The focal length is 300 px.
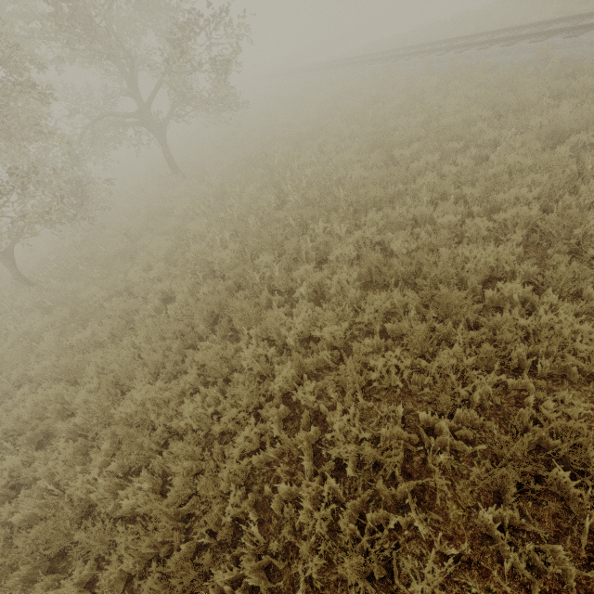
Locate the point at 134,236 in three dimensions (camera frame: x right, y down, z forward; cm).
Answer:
(-616, -230, 1123)

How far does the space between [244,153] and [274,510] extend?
50.4 feet

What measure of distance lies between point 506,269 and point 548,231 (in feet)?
3.73

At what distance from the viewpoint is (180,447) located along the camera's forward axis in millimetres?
4055

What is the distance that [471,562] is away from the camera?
2.71 m

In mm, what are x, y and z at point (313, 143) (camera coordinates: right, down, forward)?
(652, -6170, 11930)

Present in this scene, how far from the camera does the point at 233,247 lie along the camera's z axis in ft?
25.5

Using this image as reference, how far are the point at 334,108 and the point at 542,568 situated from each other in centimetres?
1815

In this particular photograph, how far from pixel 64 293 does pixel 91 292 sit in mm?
1003

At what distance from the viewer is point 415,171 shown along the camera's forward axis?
7602mm

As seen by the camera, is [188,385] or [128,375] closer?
[188,385]

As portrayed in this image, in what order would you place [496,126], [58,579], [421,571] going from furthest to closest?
[496,126] > [58,579] > [421,571]

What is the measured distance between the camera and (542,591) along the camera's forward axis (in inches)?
97.0

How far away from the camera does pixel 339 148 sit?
10750 millimetres

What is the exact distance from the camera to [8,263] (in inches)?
386

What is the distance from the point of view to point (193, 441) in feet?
13.5

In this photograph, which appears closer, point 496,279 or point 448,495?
point 448,495

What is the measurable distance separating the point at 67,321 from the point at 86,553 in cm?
628

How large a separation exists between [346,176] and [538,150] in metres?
4.65

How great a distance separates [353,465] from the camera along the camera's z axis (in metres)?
3.47

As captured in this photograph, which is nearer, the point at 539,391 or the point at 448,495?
the point at 448,495

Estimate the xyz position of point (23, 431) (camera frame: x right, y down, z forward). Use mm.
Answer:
(-5108, 2507, 5551)

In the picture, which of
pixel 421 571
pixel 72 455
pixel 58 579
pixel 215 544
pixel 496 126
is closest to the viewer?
pixel 421 571
